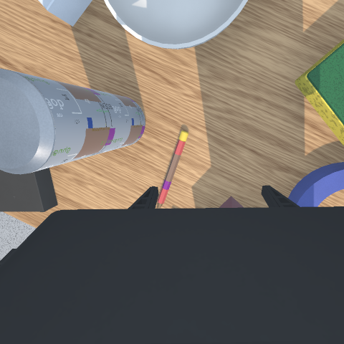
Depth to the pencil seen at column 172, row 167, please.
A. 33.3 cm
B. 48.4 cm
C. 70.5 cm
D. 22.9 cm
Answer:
D
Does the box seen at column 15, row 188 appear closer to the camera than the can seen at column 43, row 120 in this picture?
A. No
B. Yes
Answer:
A
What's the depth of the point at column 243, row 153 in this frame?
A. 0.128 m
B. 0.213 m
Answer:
B
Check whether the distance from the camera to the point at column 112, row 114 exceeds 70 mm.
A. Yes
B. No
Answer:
A
